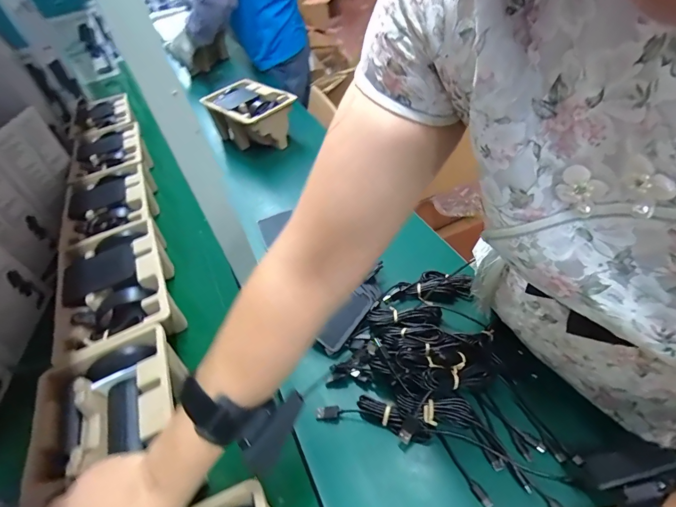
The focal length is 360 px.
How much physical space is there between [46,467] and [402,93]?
477 mm

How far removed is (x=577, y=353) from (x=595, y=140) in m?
0.243

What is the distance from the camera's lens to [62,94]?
1098mm

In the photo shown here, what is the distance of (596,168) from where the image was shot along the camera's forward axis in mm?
185

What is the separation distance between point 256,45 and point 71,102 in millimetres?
617

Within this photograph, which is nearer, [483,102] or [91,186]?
[483,102]

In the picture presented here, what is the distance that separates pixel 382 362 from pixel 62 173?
29.46 inches

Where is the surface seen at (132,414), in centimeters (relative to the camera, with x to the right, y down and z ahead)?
(-24.8, 19.4, 43.7)

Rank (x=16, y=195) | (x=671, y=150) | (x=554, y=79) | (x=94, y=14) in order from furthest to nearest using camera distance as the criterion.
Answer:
(x=94, y=14) → (x=16, y=195) → (x=554, y=79) → (x=671, y=150)

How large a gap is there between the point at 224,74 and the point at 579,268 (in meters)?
1.502

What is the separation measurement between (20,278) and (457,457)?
2.354 feet

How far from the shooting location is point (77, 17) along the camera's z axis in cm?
134.8

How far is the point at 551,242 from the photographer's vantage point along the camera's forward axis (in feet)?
0.700

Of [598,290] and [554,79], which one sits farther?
[598,290]

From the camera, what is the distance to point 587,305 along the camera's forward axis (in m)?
0.226

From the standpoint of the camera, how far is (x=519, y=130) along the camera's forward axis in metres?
0.186

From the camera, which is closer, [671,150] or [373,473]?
[671,150]

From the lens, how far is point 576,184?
0.191 metres

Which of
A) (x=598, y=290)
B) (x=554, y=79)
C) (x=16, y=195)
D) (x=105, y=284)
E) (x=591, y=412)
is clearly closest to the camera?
(x=554, y=79)

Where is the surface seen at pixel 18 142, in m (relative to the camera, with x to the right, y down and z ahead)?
(-0.568, -0.197, 0.646)

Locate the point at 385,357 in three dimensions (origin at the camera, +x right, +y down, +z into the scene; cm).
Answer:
(5.8, 12.8, 44.6)

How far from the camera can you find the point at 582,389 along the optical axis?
0.416 meters

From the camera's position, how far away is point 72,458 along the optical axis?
0.365 metres
